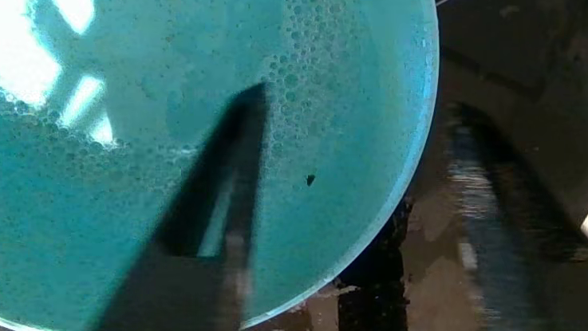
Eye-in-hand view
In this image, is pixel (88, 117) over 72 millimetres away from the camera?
Yes.
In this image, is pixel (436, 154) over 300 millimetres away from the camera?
No.
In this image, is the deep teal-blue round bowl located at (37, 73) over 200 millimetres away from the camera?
No.
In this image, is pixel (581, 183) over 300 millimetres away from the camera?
No.
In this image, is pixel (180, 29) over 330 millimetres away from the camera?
No.
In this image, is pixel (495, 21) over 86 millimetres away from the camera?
Yes.
